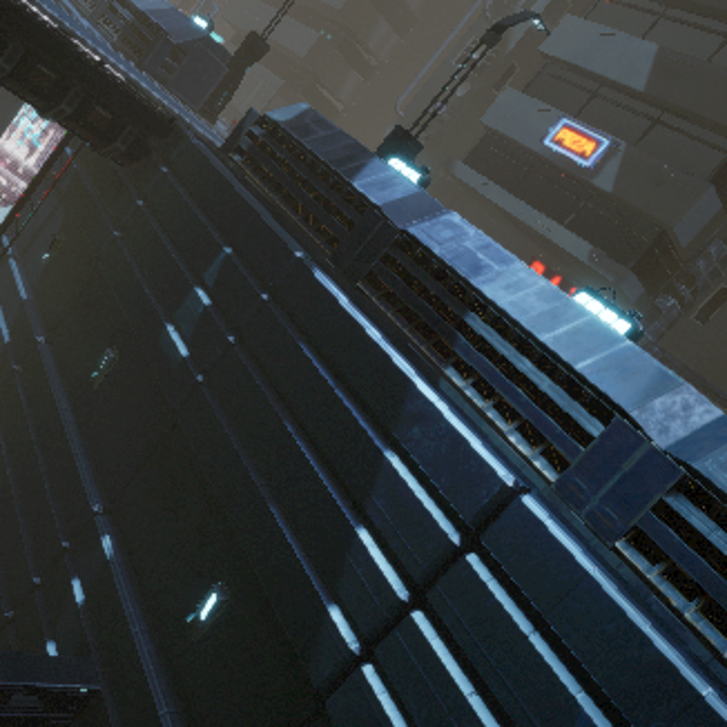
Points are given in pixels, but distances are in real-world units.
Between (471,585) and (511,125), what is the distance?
19561 mm

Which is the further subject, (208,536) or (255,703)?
(208,536)

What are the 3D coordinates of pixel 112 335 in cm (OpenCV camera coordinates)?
(-533, -55, 1562)

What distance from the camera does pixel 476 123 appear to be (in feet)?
94.8

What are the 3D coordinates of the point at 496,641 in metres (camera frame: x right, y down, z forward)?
(1.44, 3.00, 7.48)

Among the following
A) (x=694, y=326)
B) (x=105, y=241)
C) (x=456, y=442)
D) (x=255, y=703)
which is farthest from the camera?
(x=694, y=326)

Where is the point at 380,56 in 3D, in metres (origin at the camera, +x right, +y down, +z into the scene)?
(1.04, -16.79, 40.22)

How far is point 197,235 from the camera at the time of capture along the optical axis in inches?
574

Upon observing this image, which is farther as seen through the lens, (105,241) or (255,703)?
(105,241)

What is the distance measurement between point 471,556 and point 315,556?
238 cm

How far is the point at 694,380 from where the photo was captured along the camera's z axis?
1805cm

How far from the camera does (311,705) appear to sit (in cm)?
887

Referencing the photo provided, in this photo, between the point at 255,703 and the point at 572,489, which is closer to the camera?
the point at 572,489

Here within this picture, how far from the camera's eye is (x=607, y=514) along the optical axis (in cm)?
770

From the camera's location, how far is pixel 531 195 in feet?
74.8

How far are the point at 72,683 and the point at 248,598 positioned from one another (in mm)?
3156

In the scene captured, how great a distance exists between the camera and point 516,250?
25750 mm

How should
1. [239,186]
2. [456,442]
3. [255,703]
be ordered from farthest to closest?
1. [239,186]
2. [255,703]
3. [456,442]

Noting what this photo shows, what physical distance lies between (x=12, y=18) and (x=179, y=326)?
6822mm

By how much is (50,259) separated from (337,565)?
13717mm

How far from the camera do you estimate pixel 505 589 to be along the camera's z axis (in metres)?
7.79

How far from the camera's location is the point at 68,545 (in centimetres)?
1345

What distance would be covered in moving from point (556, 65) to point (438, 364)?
18.3 meters
